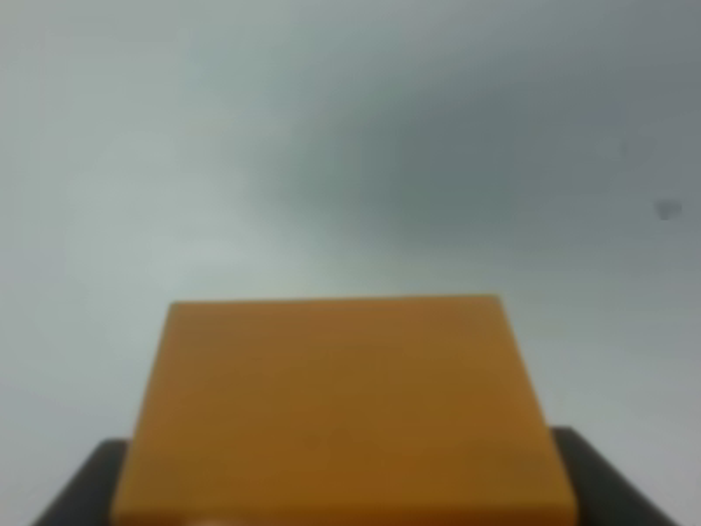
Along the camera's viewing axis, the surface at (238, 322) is 133 mm out.
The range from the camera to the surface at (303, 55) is 193 mm.
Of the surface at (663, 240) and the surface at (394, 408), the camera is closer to the surface at (394, 408).
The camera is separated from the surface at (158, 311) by 208 mm.
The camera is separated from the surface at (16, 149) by 200 mm.
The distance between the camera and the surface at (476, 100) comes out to 193 mm.
